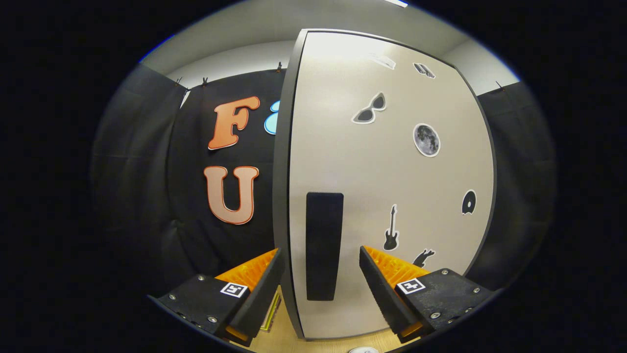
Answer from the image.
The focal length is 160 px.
Question: Please compute the straight-line distance between pixel (x=333, y=279) and the moon at pixel (x=426, y=140). A rough figure will do. Say it as you would aloud.
Answer: two hundred twelve millimetres

Question: Please compute the straight-line distance between the guitar at pixel (x=391, y=229) and the pale shoe cabinet door at pixel (x=392, y=186). A rough figure will do. Say it as you would aloud.
Answer: fifty-six millimetres

Question: Please compute the straight-line distance between pixel (x=213, y=95) and pixel (x=312, y=95). A rough figure will do. Say it as you would aloud.
Answer: nine hundred fifty-four millimetres

Question: Please compute the straight-line distance between pixel (x=365, y=171) and pixel (x=218, y=218). A rough figure will do. Say it as you would aloud.
Answer: eight hundred nine millimetres

